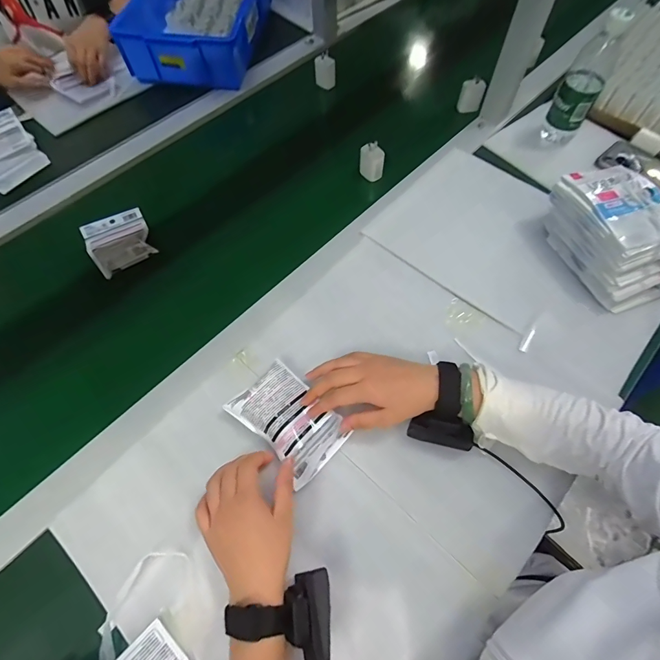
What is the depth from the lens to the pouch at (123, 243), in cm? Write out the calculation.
Opposite edges: (87, 253), (148, 227)
True size across the view: about 10.9 cm
Apparent size = sqrt((148 - 87)^2 + (253 - 227)^2) = 66 px
Focal length: about 370 px
Distance from the camera = focal length * true size / apparent size = 370 * 10.9 / 66 = 61.1 cm
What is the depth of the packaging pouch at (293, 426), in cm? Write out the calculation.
Opposite edges: (255, 382), (326, 463)
True size across the view: about 13.0 cm
Apparent size = sqrt((326 - 255)^2 + (463 - 382)^2) = 108 px
Distance from the camera = focal length * true size / apparent size = 370 * 13.0 / 108 = 44.5 cm
